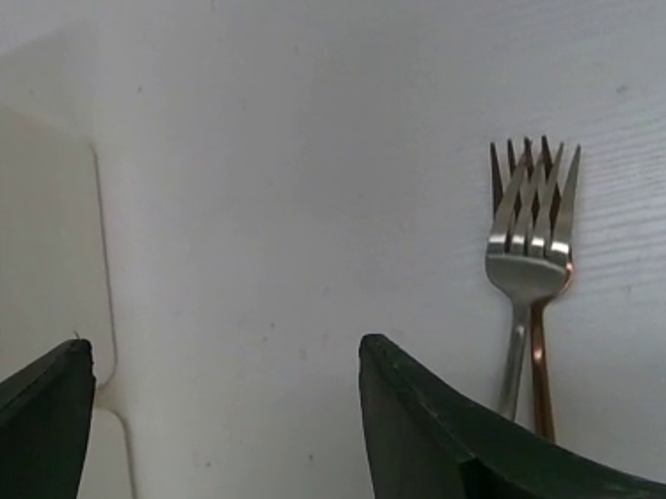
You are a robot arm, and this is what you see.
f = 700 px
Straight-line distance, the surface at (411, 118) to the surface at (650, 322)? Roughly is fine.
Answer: 12 centimeters
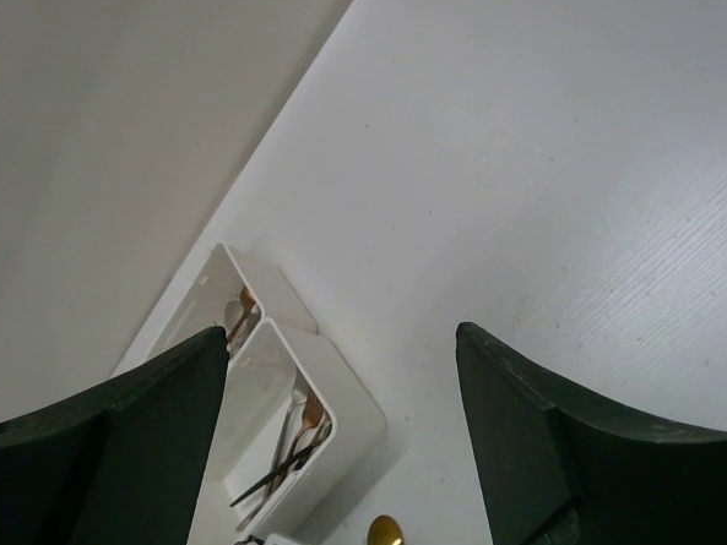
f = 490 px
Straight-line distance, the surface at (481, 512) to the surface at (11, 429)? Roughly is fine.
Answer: 39 centimeters
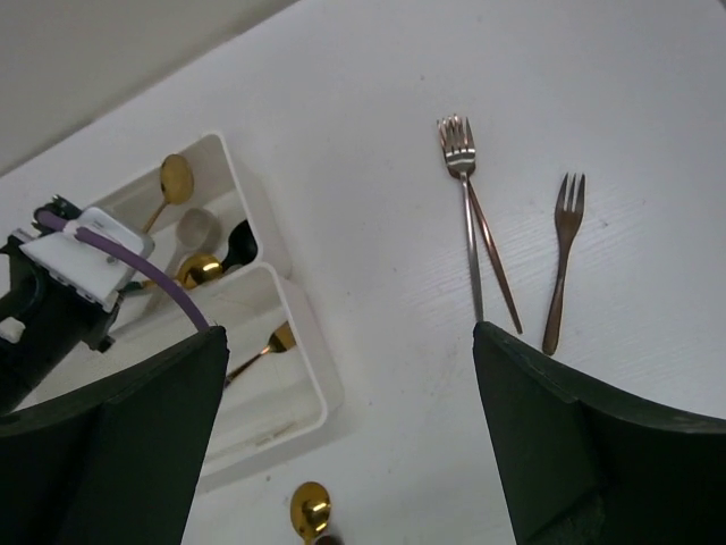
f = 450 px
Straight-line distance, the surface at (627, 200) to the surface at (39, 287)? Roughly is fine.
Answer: 46 centimeters
